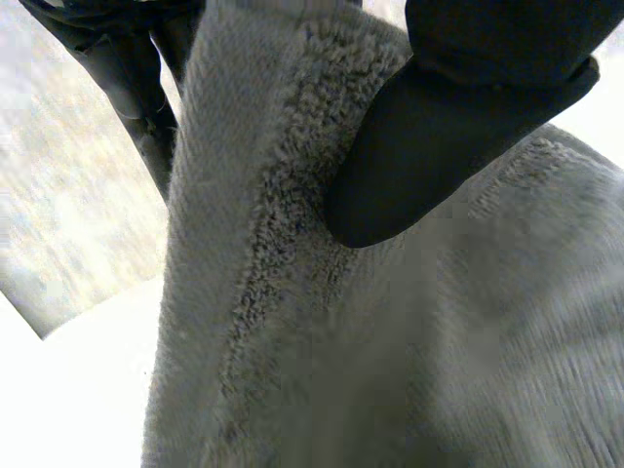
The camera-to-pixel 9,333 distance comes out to 0.56 m.
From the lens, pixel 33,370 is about 0.51 m away.
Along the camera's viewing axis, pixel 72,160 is 0.57 m out.
